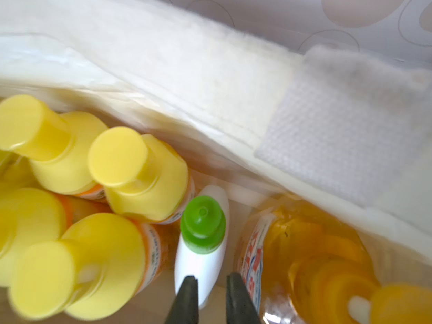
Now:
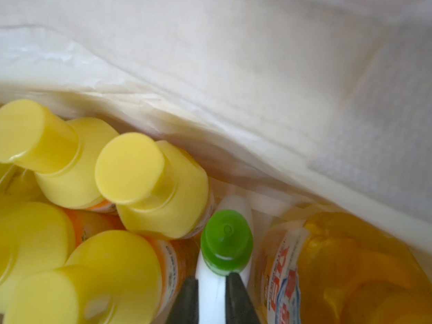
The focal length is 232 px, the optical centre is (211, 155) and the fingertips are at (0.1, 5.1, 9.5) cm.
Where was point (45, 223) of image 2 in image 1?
[39, 206]
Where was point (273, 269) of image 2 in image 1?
[246, 251]
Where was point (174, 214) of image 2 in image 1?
[157, 199]
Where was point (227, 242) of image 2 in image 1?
[202, 223]
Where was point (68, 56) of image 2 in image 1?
[66, 59]
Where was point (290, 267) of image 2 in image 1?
[258, 246]
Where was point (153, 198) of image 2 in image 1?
[138, 183]
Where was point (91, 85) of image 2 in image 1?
[84, 84]
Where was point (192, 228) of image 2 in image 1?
[173, 212]
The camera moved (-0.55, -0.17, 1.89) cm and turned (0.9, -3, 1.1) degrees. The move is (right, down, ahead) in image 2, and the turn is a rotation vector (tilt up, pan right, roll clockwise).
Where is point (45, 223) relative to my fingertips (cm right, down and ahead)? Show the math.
In image 1: (39, 206)
Lens distortion: small
Without the rotation = (39, 206) rotated by (-0.9, 3, -1.1) degrees = (58, 211)
Parallax in x = 58 − 45 = 13 px
Pixels from centre = 58 − 211 = -153 px
Depth = (focal length × move right − pixels from centre × move ahead) / parallax = (232 × (-0.55) − (-153) × 1.89) / 13 = (-127.6 − (-289.17)) / 13 = 161.57 / 13 = 12.4 cm
Right of the camera ≈ -8.9 cm
Down from the camera ≈ 3.4 cm
From the fingertips = (right, down, depth) − fingertips = (-8.9, 3.4, 12.4) − (0.1, 5.1, 9.5) = (-9.0, -1.7, 2.9) cm
Between the fingers? no
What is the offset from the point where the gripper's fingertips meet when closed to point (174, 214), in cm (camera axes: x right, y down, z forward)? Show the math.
In image 1: (157, 199)
Lens distortion: small
Without the rotation = (157, 199) rotated by (-0.9, 3, -1.1) degrees = (170, 203)
Parallax in y = 203 − 214 = -11 px
Pixels from centre = 203 − 155 = 48 px
Depth = (focal length × move down − pixels from centre × move ahead) / parallax = (232 × (-0.17) − 48 × 1.89) / (-11) = (-39.44 − 90.72) / (-11) = -130.16 / (-11) = 11.8 cm
Right of the camera ≈ -1.9 cm
Down from the camera ≈ 2.8 cm
From the fingertips = (right, down, depth) − fingertips = (-1.9, 2.8, 11.8) − (0.1, 5.1, 9.5) = (-2.0, -2.3, 2.3) cm
Between the fingers? no
